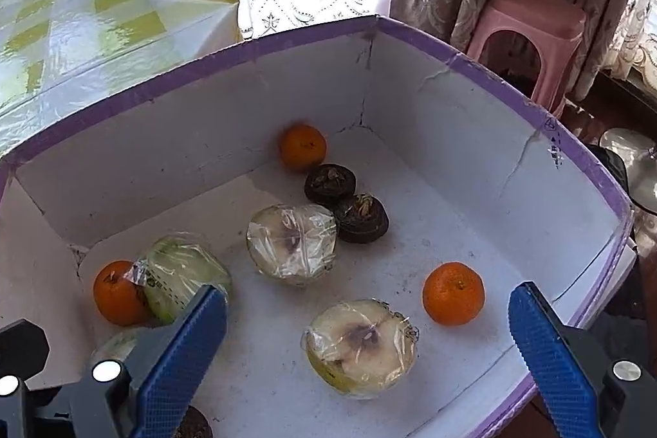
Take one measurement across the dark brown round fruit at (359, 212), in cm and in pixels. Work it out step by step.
True span ≈ 3.5 cm
Edge pixels: (356, 194), (366, 242)
Apparent span = sqrt((366 - 356)^2 + (242 - 194)^2) = 49 px
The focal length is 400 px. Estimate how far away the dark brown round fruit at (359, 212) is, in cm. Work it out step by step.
Depth = focal length * true span / apparent span = 400 * 3.5 / 49 = 28.6 cm
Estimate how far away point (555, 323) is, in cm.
8.6
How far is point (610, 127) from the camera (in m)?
1.390
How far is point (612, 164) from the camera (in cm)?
120.4
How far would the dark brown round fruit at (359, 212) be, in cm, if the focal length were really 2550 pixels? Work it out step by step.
Depth = focal length * true span / apparent span = 2550 * 3.5 / 49 = 182.1 cm
